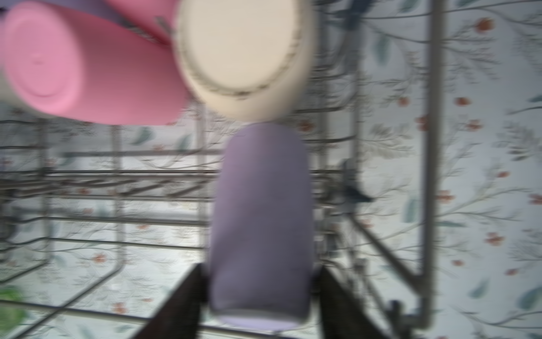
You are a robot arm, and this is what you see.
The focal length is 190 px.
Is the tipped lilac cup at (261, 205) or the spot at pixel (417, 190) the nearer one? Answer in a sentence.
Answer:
The tipped lilac cup at (261, 205) is nearer.
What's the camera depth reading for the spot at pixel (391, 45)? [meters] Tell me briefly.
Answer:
Maybe 0.210 m.
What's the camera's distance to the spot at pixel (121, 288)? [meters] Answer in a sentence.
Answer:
I'd say 0.273 m.
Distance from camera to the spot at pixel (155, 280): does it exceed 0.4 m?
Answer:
No.
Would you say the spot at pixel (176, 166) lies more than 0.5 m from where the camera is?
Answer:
No.
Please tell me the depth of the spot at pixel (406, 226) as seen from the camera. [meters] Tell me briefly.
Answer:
Maybe 0.214 m.
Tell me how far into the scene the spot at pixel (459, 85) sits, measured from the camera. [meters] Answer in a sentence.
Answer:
That's 0.202 m.
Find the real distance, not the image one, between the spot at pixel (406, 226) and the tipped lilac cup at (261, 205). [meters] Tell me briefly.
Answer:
0.205 m or so.
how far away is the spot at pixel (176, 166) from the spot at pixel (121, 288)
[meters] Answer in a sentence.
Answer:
The distance is about 0.188 m.
